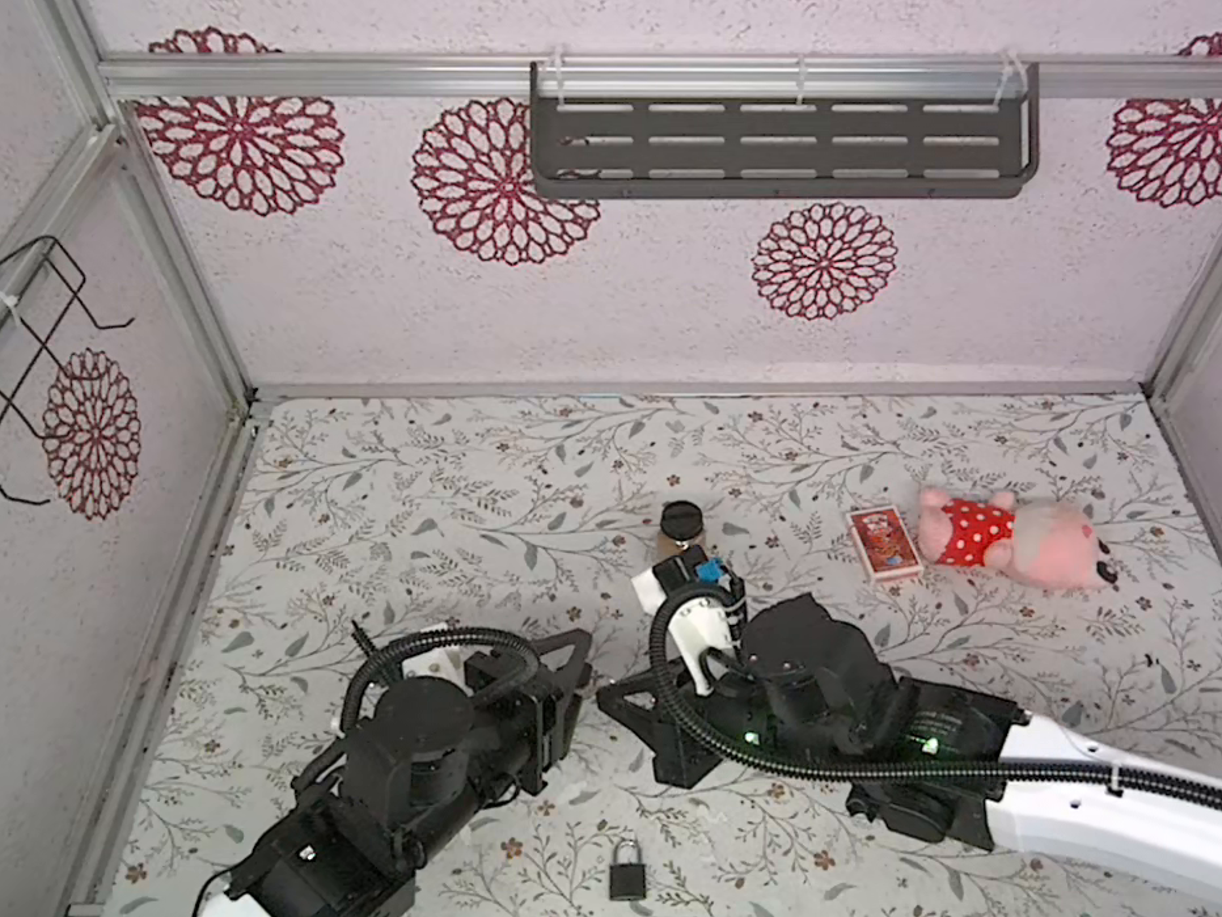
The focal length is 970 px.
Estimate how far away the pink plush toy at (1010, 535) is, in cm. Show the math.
Physical size ~ 18.7 cm
Opposite edges: (919, 518), (1100, 552)
Size in pixels = sqrt((1100 - 919)**2 + (552 - 518)**2) = 184 px
Distance = focal length * physical size / size in pixels = 970 * 18.7 / 184 = 98.6 cm
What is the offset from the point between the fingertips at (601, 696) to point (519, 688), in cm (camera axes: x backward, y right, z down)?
6.7, -5.1, -2.0
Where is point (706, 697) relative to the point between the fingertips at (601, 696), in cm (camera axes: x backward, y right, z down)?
7.8, 7.3, -1.6
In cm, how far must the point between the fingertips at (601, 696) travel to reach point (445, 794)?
16.3
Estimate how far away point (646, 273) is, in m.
1.150
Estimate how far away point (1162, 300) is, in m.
1.189
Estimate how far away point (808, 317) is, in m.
1.216
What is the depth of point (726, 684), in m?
0.638
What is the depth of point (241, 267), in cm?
113.0
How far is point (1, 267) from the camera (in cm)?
81.6
